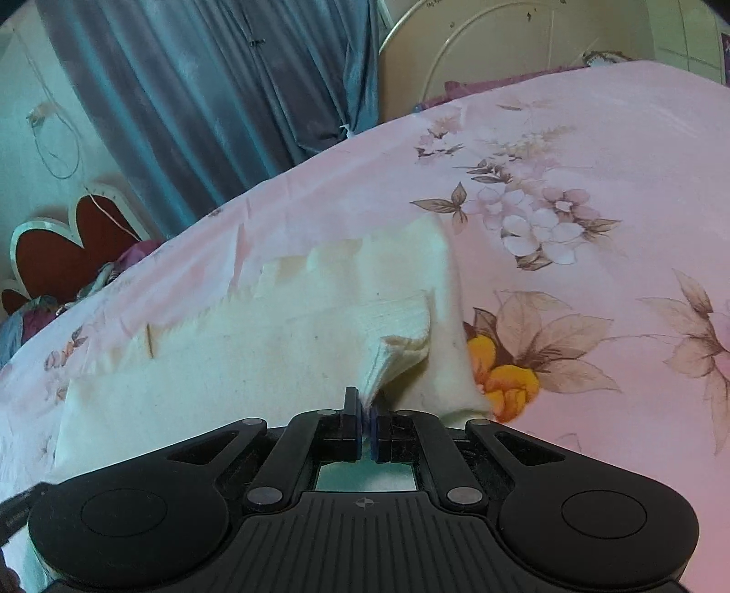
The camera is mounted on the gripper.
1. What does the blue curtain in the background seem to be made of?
Fabric
2. What is the direct line distance between pixel [400, 96] and the bedsheet near [593, 183] (cm)? A rough figure will do. Say it as you would aloud.
one hundred thirty-seven centimetres
3. The bedsheet near [593, 183] — depth (cm)? A rough figure will do. Say it as you would aloud.
twenty-two centimetres
4. Next: pixel [167, 403] or pixel [567, 108], which is closer to the camera?
pixel [167, 403]
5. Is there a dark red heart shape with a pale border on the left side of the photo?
Yes, there is
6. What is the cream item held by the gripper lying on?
A pink floral sheet
